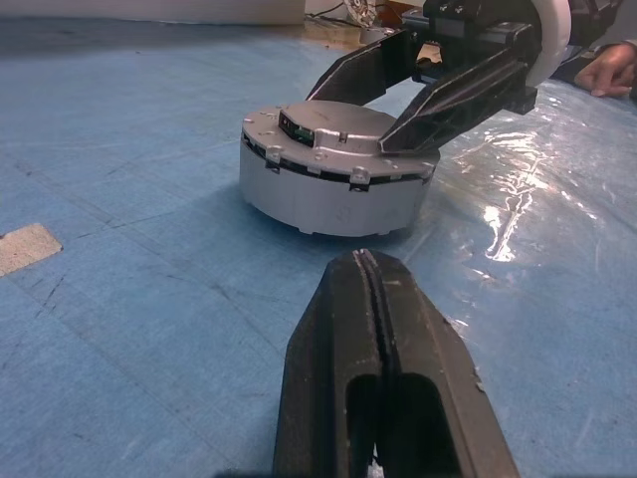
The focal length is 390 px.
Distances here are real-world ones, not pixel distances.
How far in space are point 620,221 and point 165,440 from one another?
0.281 metres

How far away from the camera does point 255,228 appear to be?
0.585ft

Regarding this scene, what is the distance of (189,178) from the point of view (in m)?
0.207

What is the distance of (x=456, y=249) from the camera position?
0.630 feet

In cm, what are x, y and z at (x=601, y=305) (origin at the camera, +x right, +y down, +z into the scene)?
(12.5, 2.9, 17.2)

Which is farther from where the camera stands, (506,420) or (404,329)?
(506,420)

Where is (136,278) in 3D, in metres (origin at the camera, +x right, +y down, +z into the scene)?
(-0.067, 0.014, 0.142)

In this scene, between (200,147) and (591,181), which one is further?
(591,181)

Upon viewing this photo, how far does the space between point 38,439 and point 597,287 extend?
0.725ft

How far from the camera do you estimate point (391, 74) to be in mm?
214

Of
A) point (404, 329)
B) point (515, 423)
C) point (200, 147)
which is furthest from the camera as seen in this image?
point (200, 147)

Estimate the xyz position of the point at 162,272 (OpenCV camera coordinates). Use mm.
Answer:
(-59, 12, 147)

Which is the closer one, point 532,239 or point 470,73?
point 470,73

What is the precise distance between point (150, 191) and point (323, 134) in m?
0.093

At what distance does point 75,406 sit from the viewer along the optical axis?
10.3 cm

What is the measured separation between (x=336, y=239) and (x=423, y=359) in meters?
0.120

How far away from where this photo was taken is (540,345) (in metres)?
0.147

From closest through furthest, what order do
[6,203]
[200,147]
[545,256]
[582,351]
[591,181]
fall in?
[582,351]
[6,203]
[545,256]
[200,147]
[591,181]

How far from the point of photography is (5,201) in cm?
17.1

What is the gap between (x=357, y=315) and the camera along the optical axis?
0.069 m

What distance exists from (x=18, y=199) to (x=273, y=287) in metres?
0.126

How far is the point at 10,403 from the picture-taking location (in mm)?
100

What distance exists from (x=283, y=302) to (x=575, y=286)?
139 millimetres
